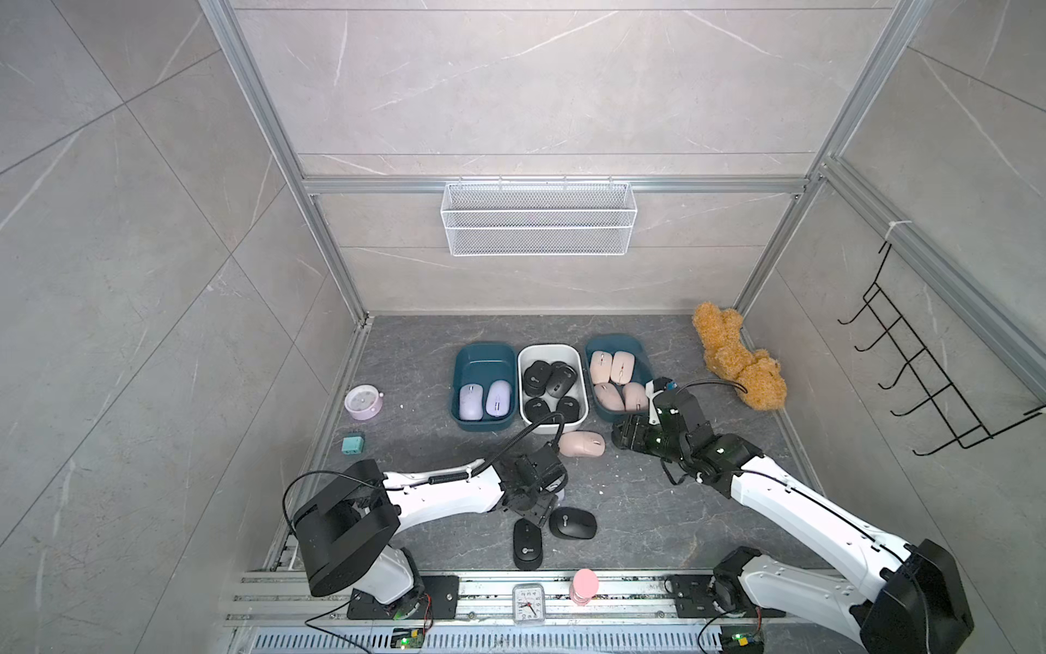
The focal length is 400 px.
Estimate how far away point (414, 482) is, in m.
0.494
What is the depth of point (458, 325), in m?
1.206
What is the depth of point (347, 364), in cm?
117.2
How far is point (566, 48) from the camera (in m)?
0.736
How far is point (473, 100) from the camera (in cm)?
80.9
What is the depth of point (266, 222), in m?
0.839
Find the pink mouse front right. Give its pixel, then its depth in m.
(606, 393), 1.004 m
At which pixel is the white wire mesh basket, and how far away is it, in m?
(481, 223), 0.902 m
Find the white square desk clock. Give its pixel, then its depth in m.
(529, 600), 0.733 m
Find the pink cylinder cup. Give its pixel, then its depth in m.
(584, 584), 0.689 m
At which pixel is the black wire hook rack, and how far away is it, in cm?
(970, 429), 59.0 cm
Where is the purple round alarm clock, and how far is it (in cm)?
(364, 402), 100.4 cm
